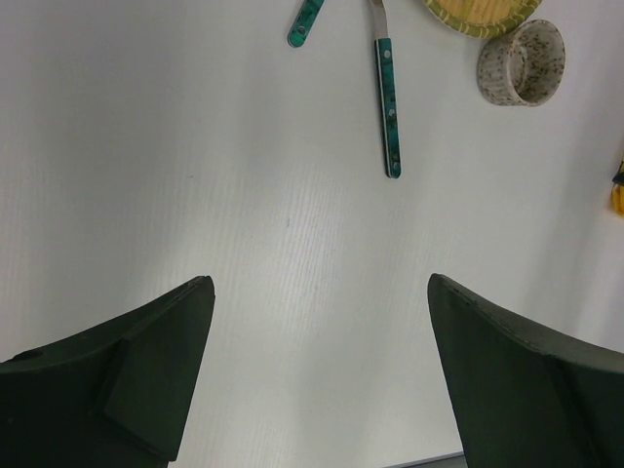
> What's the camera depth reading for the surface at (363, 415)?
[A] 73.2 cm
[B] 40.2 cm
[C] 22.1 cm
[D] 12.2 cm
B
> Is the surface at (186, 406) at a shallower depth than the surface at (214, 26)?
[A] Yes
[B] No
A
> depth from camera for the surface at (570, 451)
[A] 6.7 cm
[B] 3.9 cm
A
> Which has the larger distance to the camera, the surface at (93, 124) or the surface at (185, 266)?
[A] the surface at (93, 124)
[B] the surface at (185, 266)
B
